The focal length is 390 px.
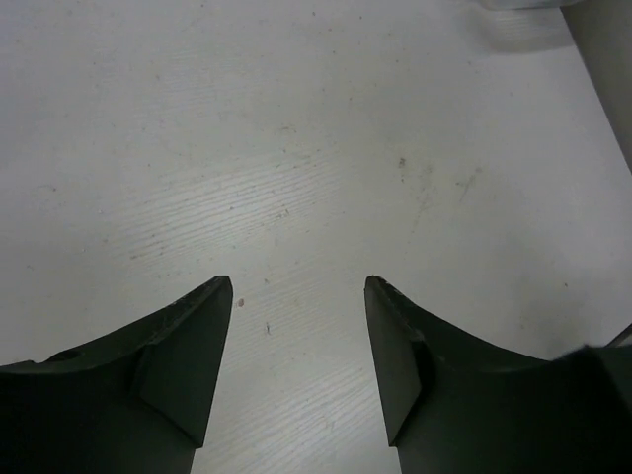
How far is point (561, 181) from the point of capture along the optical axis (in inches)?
18.15

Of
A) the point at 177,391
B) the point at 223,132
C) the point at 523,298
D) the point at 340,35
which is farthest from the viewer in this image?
the point at 523,298

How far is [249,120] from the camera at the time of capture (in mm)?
306

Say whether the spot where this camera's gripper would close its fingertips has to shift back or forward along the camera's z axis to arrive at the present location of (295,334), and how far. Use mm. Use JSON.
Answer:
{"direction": "forward", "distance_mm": 140}

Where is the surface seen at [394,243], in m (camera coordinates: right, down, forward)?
(0.076, 0.001, 0.342)

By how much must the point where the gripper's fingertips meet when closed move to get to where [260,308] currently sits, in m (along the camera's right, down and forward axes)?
(-0.031, 0.032, 0.133)

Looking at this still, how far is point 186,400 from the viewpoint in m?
0.097

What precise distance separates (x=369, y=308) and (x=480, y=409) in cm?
8.5

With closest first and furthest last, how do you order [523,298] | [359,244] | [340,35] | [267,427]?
[267,427]
[359,244]
[340,35]
[523,298]

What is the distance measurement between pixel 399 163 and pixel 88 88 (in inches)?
10.19

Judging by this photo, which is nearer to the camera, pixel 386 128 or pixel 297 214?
pixel 297 214

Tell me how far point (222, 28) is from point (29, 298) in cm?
24.5

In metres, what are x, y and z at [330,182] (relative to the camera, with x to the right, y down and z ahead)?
(0.018, -0.051, 0.327)

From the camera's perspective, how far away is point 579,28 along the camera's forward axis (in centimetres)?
54.7

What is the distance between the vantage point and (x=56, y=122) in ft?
0.819

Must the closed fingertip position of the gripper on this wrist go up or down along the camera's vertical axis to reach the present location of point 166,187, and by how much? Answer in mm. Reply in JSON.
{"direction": "up", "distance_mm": 56}

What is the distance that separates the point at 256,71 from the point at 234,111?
0.142ft

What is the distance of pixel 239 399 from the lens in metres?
0.265

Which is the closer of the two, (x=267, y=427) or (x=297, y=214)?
(x=267, y=427)

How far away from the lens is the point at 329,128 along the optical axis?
336 millimetres

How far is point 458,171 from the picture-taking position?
1.288 ft

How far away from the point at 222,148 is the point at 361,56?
0.175 meters

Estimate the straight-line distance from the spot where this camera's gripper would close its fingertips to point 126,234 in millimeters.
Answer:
158

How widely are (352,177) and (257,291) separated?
5.18 inches

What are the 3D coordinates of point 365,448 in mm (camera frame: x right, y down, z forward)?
(44, 160, 296)

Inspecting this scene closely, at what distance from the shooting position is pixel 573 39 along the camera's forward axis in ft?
1.755

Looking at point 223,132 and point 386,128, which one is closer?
point 223,132
